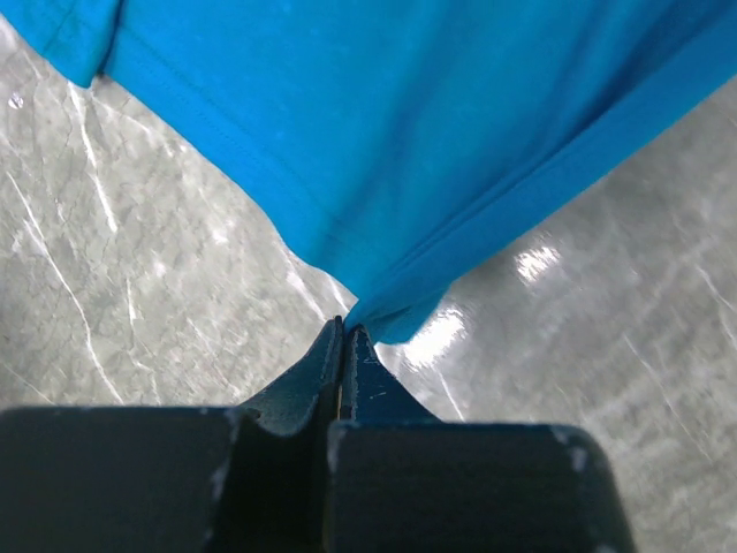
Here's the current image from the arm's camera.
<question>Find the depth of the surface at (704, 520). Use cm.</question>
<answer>18.5 centimetres</answer>
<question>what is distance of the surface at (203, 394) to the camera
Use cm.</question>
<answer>22.4 centimetres</answer>
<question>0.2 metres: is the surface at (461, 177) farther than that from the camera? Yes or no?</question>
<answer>No</answer>
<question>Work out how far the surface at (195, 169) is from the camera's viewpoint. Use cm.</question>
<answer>18.3 centimetres</answer>
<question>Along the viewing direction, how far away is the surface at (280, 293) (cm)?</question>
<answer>19.4 centimetres</answer>
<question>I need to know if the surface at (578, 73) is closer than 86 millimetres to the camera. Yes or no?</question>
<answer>No</answer>
